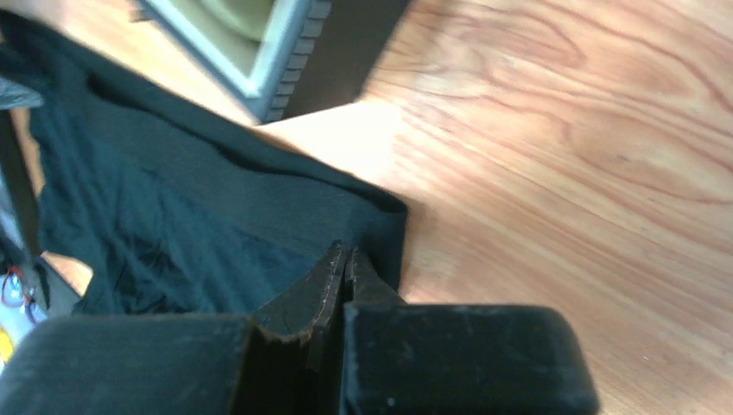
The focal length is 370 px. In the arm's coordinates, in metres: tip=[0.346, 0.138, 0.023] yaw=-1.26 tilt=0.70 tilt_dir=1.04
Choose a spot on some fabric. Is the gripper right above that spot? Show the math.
Fabric: at (200, 215)
Where the gripper would land: (363, 237)
Gap right in the image ≈ -0.100 m
Gap up in the image ≈ -0.008 m (measured in the arm's xy plane; from this camera angle, the point appears above the landing spot)
Image right, in the arm's axes = (cos(yaw), sin(yaw)) = (cos(-1.26), sin(-1.26)) = (0.306, -0.952)
Image up, in the arm's axes = (-sin(yaw), cos(yaw)) = (0.952, 0.306)
Move = gap right × image right + gap up × image up = -0.100 × (0.306, -0.952) + (-0.008) × (0.952, 0.306) = (-0.038, 0.093) m
Goal = tip + move = (0.346, 0.138) + (-0.038, 0.093) = (0.308, 0.231) m
Length of the move = √((-0.038)² + 0.093²) = 0.100 m
Lined up (within 0.02 m)? 0.100 ≥ 0.02, so no
